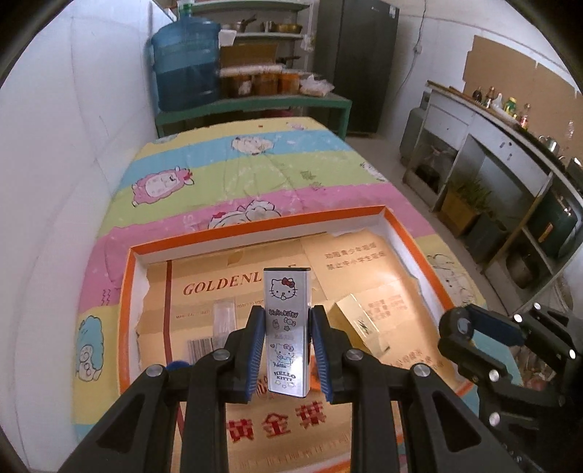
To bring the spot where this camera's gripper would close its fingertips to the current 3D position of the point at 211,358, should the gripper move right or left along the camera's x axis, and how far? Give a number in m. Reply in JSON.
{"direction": "left", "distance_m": 0.029}

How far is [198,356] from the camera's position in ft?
0.524

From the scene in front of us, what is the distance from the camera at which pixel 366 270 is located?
0.747 ft

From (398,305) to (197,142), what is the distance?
49.9 centimetres

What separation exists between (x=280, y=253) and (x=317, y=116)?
2.134 metres

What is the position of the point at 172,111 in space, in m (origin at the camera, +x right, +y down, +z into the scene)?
(-0.441, -0.545, 0.638)

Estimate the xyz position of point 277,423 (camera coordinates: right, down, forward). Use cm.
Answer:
(-0.8, 12.8, 13.4)

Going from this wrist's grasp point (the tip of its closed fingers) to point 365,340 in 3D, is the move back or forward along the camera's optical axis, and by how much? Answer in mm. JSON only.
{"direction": "forward", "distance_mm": 32}

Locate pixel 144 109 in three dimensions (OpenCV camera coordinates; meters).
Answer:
(-0.461, -0.465, 0.494)

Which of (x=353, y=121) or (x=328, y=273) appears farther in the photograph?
(x=353, y=121)

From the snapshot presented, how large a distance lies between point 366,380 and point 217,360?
0.054m

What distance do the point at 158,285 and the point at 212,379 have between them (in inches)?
6.94

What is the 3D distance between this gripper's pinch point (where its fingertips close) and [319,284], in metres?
0.089

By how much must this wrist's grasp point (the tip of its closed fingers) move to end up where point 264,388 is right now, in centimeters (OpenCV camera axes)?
(-1.8, 7.0, 2.2)

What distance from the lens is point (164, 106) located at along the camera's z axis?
0.624 m

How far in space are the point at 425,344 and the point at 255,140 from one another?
0.472 m

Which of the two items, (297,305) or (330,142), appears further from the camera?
(330,142)

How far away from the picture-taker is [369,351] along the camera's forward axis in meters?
0.159

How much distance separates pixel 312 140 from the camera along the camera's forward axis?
452 millimetres

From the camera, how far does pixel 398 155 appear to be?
66.20 inches

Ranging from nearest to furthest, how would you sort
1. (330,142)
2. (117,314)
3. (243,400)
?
(243,400) → (117,314) → (330,142)

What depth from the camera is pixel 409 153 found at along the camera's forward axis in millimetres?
1376

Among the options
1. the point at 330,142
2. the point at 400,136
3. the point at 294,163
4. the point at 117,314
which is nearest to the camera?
the point at 117,314

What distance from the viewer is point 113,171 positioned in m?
0.327

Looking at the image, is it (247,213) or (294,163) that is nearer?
(247,213)

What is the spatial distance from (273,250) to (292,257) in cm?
2.1

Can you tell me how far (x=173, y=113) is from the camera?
0.627m
